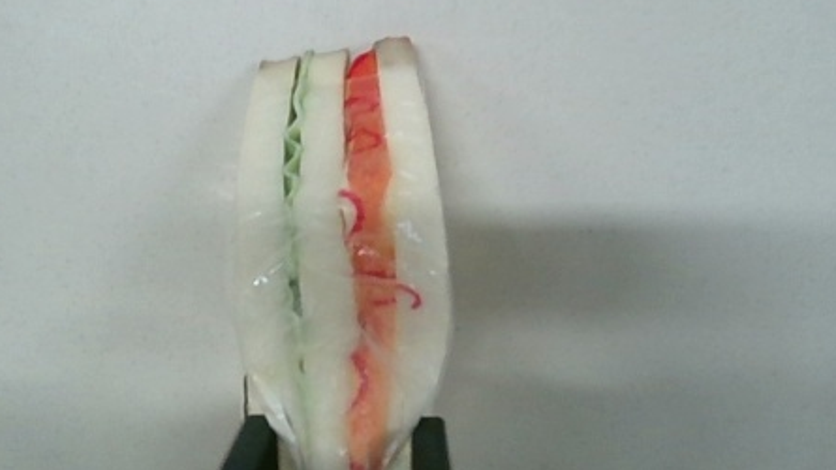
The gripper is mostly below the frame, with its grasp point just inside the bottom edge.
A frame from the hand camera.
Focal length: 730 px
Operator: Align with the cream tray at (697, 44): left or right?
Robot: right
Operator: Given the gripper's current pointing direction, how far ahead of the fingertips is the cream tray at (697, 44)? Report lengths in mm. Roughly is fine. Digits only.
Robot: 71
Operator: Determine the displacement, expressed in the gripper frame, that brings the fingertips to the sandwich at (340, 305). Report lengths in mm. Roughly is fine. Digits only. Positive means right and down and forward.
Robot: -1, -34, 0
